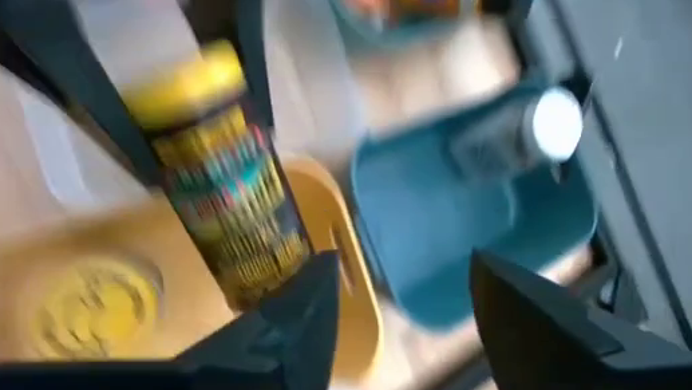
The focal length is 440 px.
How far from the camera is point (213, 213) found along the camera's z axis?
17.3 cm

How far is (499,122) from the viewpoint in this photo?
34.3 cm

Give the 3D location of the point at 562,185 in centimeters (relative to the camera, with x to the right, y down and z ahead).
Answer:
(18.9, -0.8, 37.2)

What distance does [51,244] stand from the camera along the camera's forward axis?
0.737ft

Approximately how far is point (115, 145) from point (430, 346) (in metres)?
0.299

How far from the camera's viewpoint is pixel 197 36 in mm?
201

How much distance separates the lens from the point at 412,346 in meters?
0.364

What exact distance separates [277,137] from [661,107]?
2.118 meters

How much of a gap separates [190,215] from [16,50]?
0.254 feet

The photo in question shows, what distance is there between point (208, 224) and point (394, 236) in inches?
8.64

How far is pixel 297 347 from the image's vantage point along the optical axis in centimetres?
6.8

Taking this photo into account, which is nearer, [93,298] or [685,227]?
[93,298]

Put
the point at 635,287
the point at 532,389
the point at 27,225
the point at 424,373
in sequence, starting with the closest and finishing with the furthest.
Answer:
1. the point at 532,389
2. the point at 27,225
3. the point at 424,373
4. the point at 635,287

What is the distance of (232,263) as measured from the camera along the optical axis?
0.185 metres

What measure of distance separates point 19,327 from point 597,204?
0.404 meters

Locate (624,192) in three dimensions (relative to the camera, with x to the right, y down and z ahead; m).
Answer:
(1.117, -0.011, 1.700)

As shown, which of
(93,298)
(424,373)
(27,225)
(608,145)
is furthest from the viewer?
(608,145)

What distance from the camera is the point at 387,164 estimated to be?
0.377 meters

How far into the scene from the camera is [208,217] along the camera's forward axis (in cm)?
17.5

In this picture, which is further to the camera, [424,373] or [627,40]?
[627,40]

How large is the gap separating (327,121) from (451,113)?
0.331 feet

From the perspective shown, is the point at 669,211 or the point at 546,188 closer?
the point at 546,188

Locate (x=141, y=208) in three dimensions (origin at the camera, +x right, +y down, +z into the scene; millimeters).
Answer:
(-111, 7, 241)
